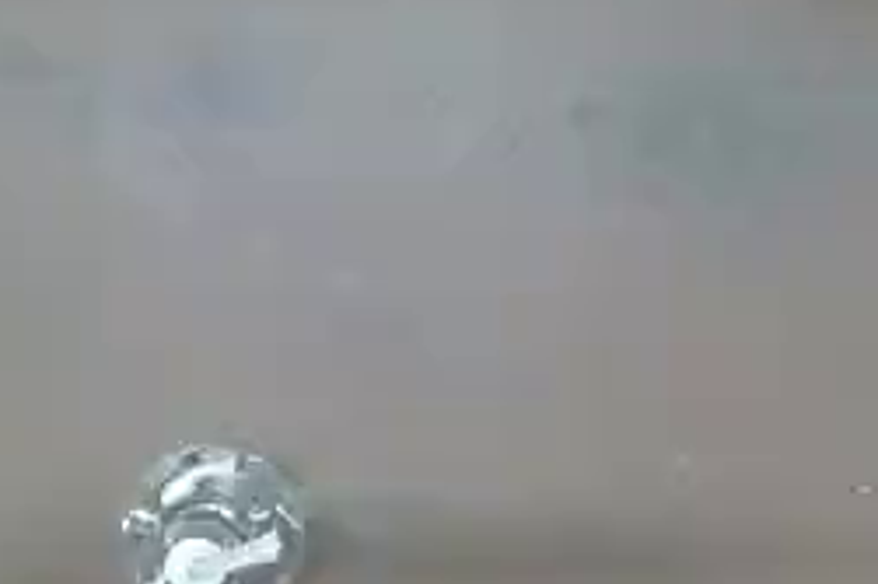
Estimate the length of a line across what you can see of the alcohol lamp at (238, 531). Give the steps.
Physical span ≈ 8.1 cm
Edges: (124, 531), (306, 531)
Apparent span = 306 − 124 = 182 px
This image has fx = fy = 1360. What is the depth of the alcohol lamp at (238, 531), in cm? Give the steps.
Depth = focal length × physical span ÷ apparent span = 1360 × 8.1 ÷ 182 = 60.5 cm
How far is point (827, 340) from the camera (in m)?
0.600
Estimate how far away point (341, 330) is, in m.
0.595
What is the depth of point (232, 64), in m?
0.579
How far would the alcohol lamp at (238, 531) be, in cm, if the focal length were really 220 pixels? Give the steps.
Depth = focal length × physical span ÷ apparent span = 220 × 8.1 ÷ 182 = 9.8 cm
